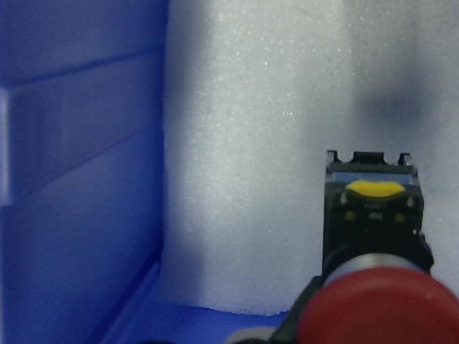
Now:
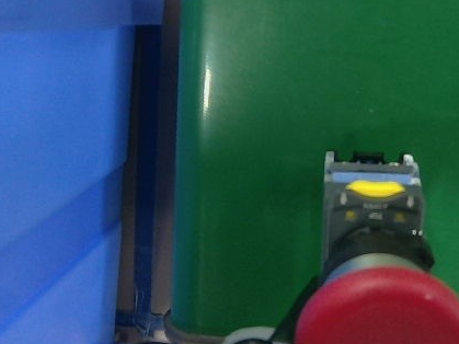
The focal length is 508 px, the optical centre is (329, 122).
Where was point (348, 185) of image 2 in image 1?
moved
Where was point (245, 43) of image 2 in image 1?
out of view
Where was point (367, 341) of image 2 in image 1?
moved
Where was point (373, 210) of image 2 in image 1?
moved
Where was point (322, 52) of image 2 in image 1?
out of view
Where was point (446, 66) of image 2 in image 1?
out of view
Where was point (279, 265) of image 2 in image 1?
out of view
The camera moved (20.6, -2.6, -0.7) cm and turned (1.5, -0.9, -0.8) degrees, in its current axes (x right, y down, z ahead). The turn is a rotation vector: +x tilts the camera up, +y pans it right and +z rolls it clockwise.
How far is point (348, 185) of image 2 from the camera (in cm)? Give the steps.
Same point in image 1: it moved, so can't triangulate
Estimated depth ≈ 14.9 cm
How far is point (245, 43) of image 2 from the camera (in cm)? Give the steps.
Same point in image 1: out of view, so can't triangulate
Estimated depth ≈ 18.4 cm
